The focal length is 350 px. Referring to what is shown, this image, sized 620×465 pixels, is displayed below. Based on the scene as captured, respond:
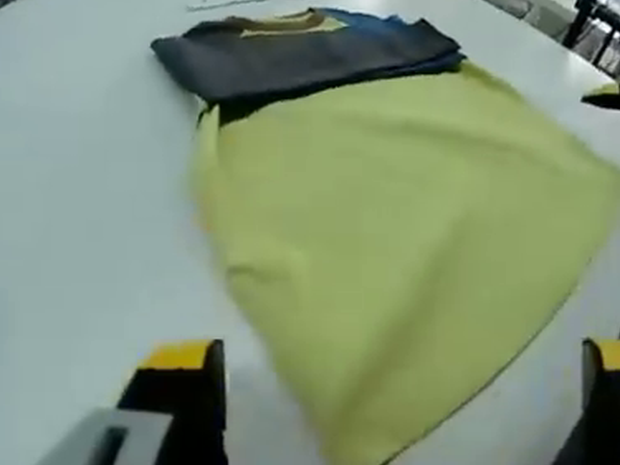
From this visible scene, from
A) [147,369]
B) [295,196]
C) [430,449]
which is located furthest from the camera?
[295,196]

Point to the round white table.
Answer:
(25, 189)

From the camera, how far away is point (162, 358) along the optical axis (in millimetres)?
104

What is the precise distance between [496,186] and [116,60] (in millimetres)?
399

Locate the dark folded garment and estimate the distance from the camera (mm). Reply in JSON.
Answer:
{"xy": [308, 55], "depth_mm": 317}

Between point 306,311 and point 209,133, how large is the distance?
0.476 ft

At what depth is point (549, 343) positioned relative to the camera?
158mm

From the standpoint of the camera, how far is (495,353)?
15.6cm

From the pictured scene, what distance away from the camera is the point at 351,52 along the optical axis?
1.090ft

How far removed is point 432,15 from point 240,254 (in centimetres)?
53.1

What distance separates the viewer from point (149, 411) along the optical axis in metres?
0.08

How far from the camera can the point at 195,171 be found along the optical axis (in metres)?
0.22

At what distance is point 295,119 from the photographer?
255mm

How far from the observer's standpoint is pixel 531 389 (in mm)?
142

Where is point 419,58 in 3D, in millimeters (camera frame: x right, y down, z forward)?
(112, -189, 332)

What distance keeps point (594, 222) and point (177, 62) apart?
1.321ft

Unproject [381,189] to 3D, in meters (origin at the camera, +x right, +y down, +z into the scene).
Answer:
(0.046, -0.028, 0.220)

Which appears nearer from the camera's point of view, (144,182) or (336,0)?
(144,182)

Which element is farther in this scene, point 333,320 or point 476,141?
point 476,141

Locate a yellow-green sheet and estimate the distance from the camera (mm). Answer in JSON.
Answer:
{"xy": [391, 224], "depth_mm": 204}
